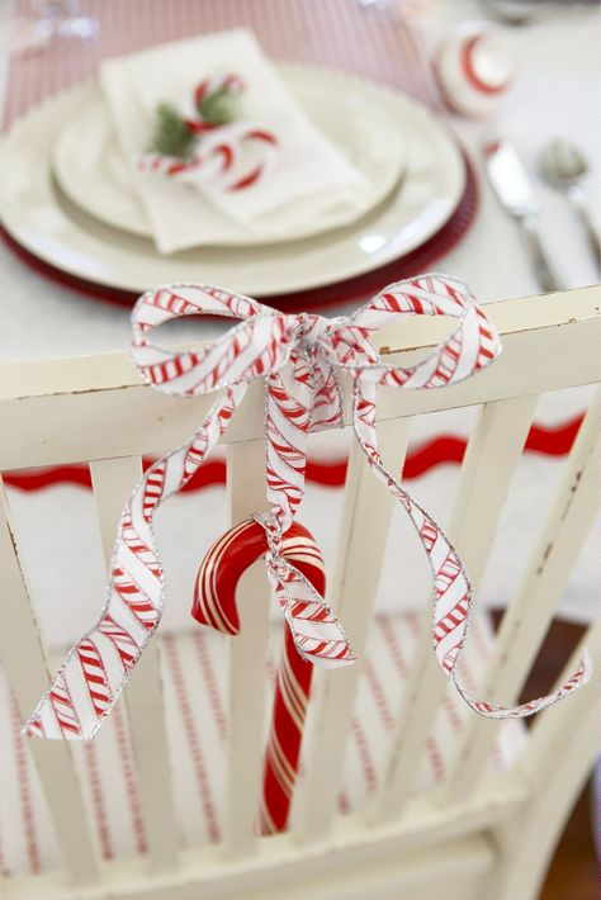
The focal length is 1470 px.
The real-world width of the white folded napkin @ (263, 105) is close to 135 mm.
End to end, the white dinner plate @ (321, 103) spans about 226 mm.
From the image, the width of the silver knife is estimated at 21 mm.
The Euclidean distance from the white dinner plate @ (321, 103) to the pine sprig @ (181, 131) measures 123 mm.
The camera depth at the silver knife is 945 mm.
